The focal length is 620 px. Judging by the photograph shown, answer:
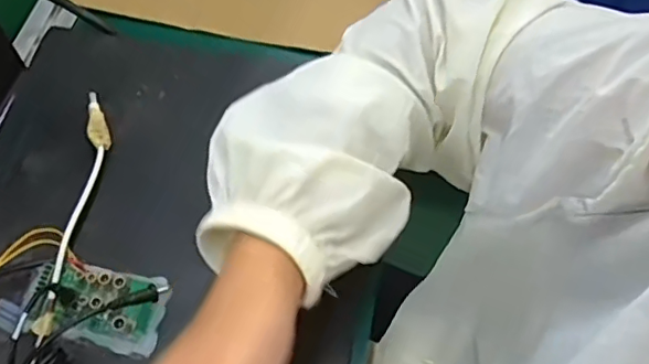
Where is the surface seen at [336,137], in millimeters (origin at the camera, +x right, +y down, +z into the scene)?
(6, -23, 324)

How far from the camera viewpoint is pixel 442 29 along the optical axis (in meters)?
0.366

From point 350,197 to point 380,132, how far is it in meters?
0.052

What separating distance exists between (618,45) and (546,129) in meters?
0.052

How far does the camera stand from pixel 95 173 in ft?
1.497

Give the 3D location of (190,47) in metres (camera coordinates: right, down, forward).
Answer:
(-0.117, -0.117, 0.540)

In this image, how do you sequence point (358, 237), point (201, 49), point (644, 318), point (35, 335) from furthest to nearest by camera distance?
point (201, 49) → point (35, 335) → point (358, 237) → point (644, 318)

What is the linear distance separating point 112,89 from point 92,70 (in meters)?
0.024

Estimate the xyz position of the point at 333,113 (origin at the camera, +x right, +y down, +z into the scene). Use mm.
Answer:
(5, -37, 333)

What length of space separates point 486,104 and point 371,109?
6.7cm

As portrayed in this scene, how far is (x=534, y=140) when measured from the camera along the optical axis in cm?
32.2

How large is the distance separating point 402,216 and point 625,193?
12.0cm

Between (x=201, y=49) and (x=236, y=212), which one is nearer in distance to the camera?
(x=236, y=212)

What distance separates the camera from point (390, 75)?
1.154 feet

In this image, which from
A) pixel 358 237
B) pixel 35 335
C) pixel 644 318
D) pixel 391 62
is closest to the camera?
pixel 644 318

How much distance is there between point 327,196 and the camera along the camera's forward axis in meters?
0.306

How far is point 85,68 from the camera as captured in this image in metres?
0.503

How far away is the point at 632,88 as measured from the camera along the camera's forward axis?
0.899 ft

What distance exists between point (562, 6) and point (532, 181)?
0.330 feet

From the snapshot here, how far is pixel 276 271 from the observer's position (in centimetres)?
27.7

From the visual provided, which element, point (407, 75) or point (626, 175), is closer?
point (626, 175)

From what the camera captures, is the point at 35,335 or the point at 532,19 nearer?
the point at 532,19

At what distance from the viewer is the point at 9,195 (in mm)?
461
